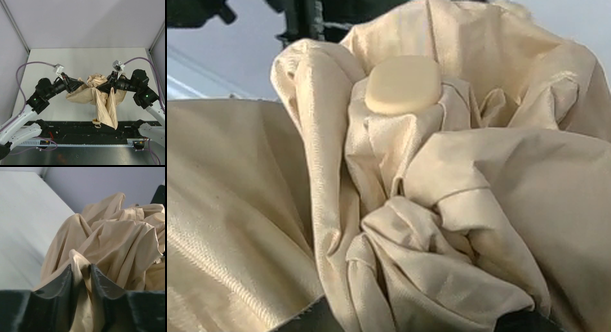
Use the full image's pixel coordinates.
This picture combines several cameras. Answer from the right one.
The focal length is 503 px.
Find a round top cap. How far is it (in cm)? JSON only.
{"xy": [403, 85], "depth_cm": 11.2}
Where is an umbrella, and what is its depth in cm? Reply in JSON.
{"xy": [461, 177], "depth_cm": 9.9}
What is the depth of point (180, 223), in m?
0.126
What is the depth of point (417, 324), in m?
0.087
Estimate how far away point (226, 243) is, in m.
0.129
